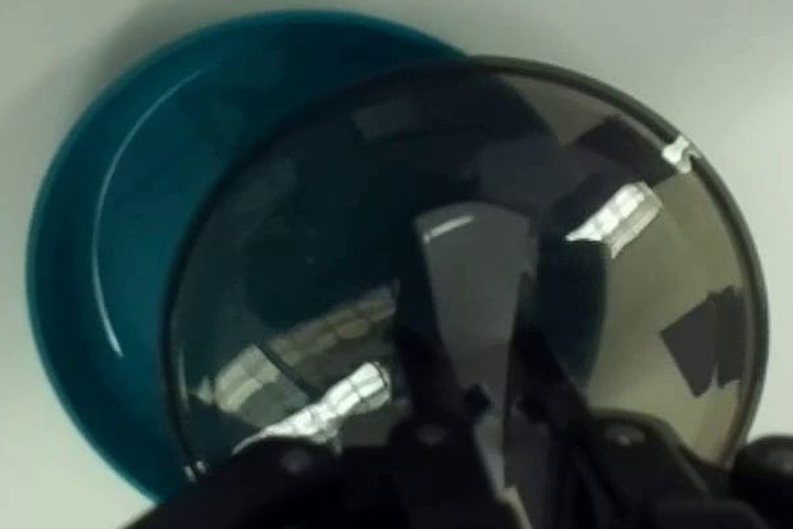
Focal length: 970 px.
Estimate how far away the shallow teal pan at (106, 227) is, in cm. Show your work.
Actual size ≈ 10.1 cm
Edge pixels: (61, 403), (319, 10)
Apparent size = √((319 - 61)² + (403 - 10)²) = 470 px
Depth = focal length × actual size / apparent size = 970 × 10.1 / 470 = 20.8 cm
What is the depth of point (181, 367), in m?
0.19
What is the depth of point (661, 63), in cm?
19.7
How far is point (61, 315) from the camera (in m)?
0.21
